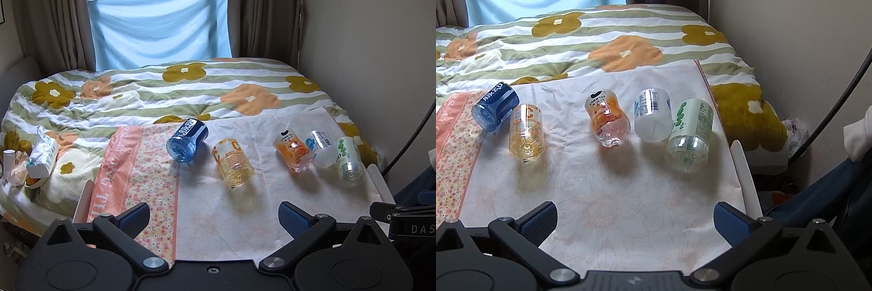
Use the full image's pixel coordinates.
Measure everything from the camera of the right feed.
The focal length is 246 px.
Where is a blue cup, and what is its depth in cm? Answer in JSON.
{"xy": [496, 106], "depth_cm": 40.1}
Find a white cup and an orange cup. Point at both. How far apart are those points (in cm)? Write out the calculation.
White cup: pixel (652, 115), depth ~ 36.7 cm
Orange cup: pixel (607, 119), depth ~ 36.0 cm
Gap across the image ~ 6.6 cm
Depth gap = 36.7 - 36.0 = 0.7 cm
Distance = sqrt(gap across the image**2 + depth gap**2) = sqrt(6.6**2 + 0.7**2) = 6.6 cm
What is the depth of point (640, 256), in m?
0.287
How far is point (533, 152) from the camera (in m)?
0.373
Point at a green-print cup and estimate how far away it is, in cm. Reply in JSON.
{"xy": [690, 135], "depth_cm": 33.2}
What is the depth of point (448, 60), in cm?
97.9
